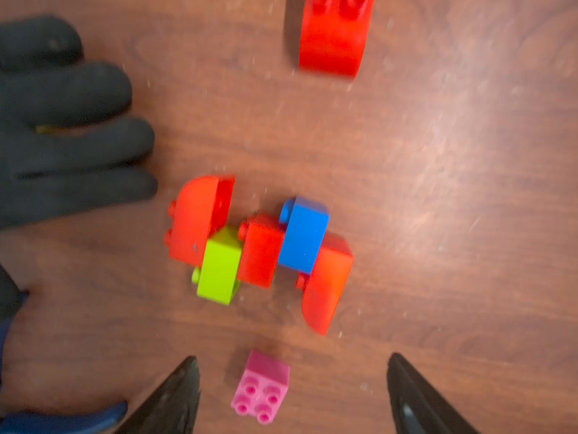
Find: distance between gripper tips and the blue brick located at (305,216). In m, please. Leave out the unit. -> 0.061
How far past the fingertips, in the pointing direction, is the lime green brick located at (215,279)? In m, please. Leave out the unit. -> 0.046
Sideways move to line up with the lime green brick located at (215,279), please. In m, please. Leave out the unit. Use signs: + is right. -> -0.045
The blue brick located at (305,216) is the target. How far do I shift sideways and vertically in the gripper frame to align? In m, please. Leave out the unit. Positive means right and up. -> 0.004, 0.034
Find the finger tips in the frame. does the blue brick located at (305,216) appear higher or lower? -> higher
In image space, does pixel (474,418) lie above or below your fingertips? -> below
